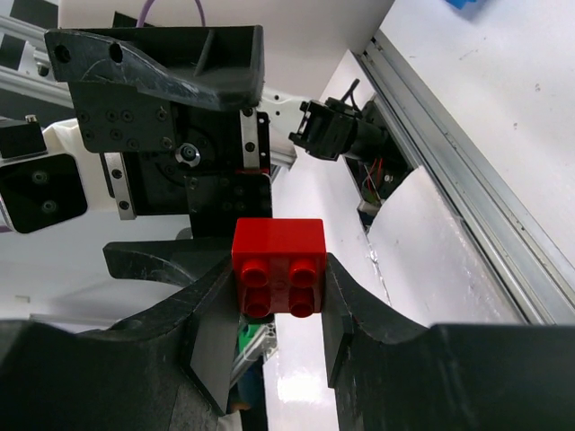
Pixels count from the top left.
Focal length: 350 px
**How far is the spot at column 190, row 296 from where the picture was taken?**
It's about 9.3cm away.

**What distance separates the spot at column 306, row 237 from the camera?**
11.9cm, roughly.

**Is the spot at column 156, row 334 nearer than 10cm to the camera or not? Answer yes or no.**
Yes.

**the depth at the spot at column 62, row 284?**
It's about 267.4cm away.

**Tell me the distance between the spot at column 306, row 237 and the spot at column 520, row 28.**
~43.2cm

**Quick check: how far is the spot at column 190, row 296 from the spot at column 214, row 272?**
That's roughly 2.1cm.

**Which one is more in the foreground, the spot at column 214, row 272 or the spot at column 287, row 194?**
The spot at column 214, row 272 is closer to the camera.

